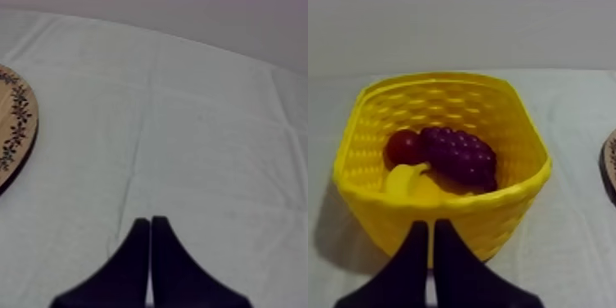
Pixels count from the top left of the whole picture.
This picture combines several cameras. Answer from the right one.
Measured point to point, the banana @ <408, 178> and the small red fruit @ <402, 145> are 52 mm apart.
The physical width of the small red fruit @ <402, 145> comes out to 44 mm.
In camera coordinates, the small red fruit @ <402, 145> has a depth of 403 mm.
